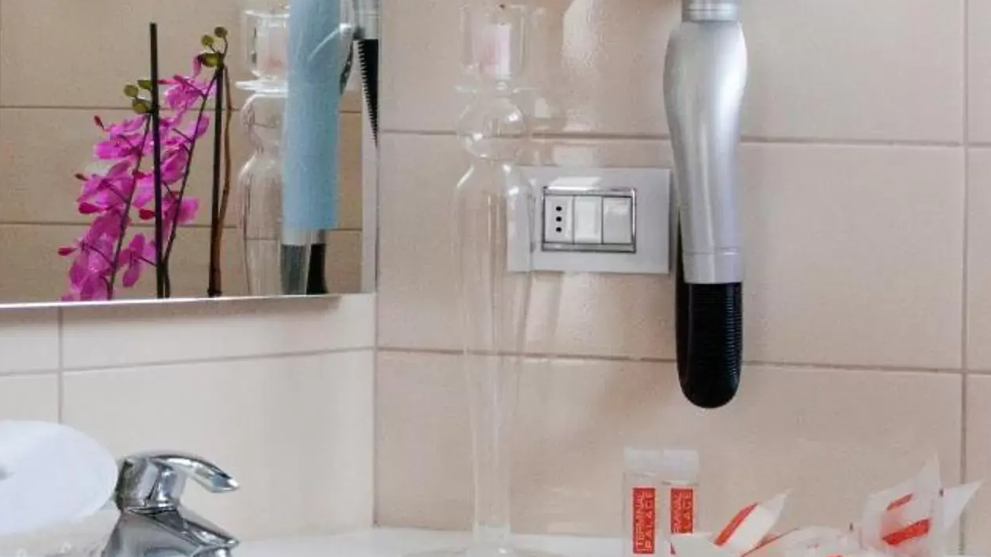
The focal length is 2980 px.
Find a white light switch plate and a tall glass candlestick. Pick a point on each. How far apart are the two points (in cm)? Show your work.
White light switch plate: at (590, 219), depth ~ 211.2 cm
Tall glass candlestick: at (491, 294), depth ~ 205.3 cm
Difference in the image plane ~ 9.0 cm
Depth difference = 211.2 - 205.3 = 5.9 cm
Straight-line distance = sqrt(difference in the image plane**2 + depth difference**2) = sqrt(9.0**2 + 5.9**2) = 10.8 cm
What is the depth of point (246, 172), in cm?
205.6
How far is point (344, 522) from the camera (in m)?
2.148
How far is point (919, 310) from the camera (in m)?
2.091
